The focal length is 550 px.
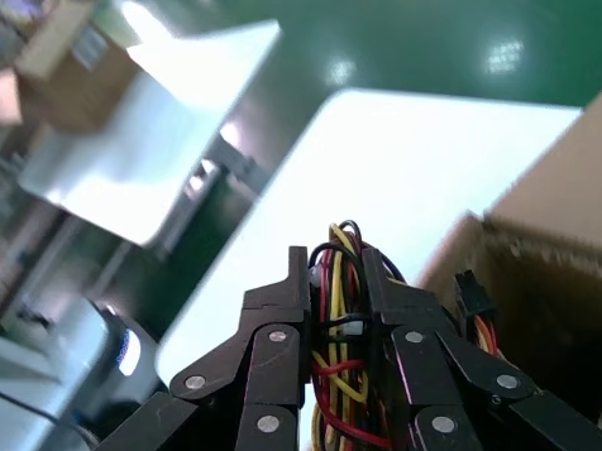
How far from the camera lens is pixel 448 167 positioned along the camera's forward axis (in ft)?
2.455

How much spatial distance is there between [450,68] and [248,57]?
0.922m

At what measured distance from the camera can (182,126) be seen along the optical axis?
1.278 m

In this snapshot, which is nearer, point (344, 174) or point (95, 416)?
point (344, 174)

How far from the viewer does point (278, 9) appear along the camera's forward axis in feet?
9.797

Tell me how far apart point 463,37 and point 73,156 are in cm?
135.1

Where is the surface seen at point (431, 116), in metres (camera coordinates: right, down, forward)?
(0.192, -0.158, 0.822)

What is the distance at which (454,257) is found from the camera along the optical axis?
31.2 cm

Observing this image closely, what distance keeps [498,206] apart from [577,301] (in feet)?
0.232

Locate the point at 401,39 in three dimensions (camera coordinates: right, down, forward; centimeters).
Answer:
(38.5, -71.1, 217.0)

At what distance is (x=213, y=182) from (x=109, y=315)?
2.781ft

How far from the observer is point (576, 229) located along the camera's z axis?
0.276 meters

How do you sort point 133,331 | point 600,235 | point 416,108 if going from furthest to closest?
point 133,331
point 416,108
point 600,235

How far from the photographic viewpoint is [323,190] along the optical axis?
88.8 centimetres

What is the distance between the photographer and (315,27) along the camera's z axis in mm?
2639

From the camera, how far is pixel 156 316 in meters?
2.232

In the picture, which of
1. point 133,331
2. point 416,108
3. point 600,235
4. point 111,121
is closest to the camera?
point 600,235

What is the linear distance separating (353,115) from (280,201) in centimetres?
19.1

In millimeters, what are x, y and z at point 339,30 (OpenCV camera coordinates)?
(169, -854, 2490)

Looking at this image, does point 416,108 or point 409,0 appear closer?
point 416,108

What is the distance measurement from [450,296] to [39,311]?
9.913 feet

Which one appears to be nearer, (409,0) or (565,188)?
(565,188)

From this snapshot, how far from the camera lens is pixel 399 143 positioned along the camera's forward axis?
83.5 cm
